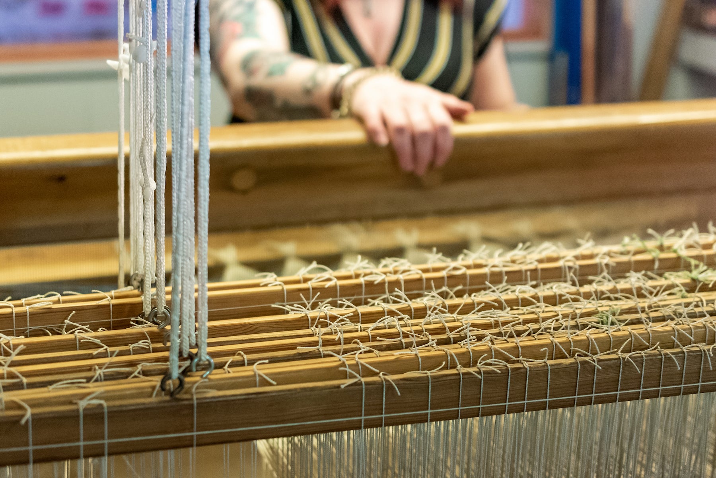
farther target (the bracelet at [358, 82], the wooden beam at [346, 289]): The bracelet.
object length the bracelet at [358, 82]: 77mm.
